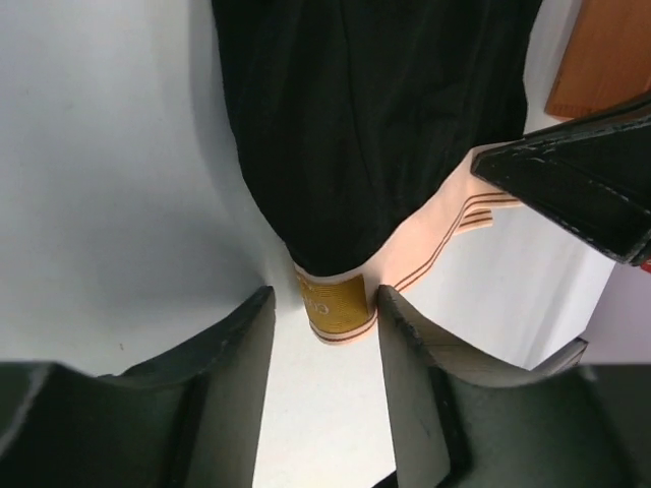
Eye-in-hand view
From where the picture was taken, the spot at 206,303 is about 132 millimeters away.
Judging by eye, the spot at 382,331 is 133 millimeters from the camera.
From the lens, the spot at 483,204 is about 223 millimeters away.
The estimated depth of the spot at 121,414 from the camera is 46 millimeters.
The spot at 514,48 sits 180 millimeters from the camera.
